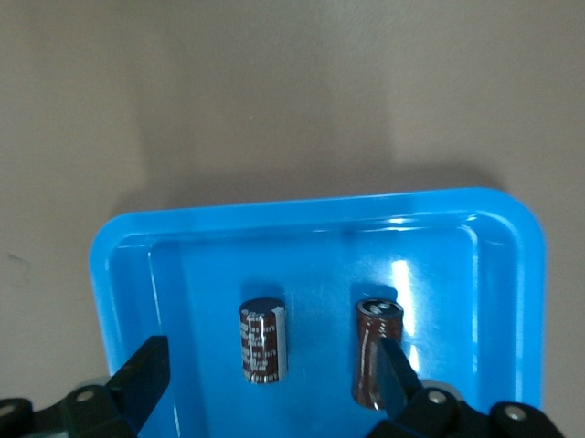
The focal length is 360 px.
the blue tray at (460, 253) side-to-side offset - 11.1 cm right
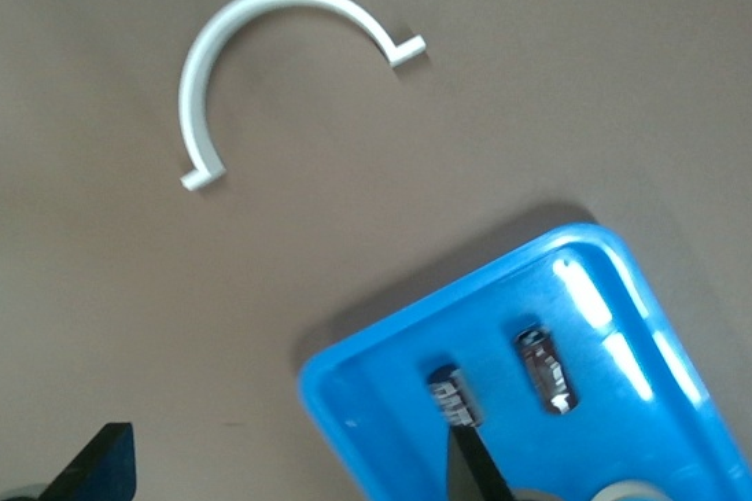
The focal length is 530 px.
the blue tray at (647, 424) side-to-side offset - 26.5 cm right
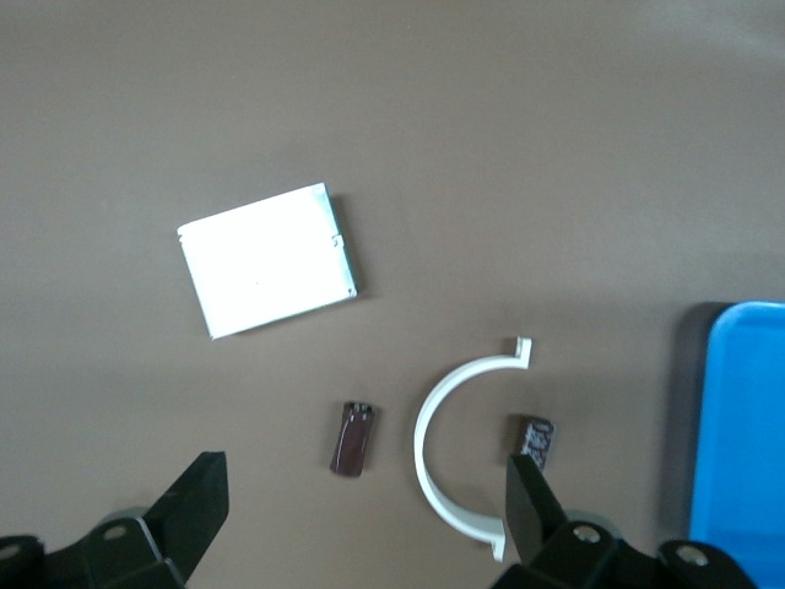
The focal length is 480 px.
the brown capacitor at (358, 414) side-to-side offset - 2.4 cm left
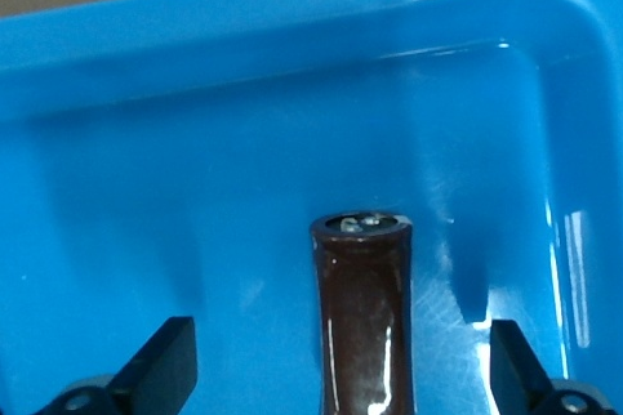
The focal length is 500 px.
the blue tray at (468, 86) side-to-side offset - 4.0 cm right
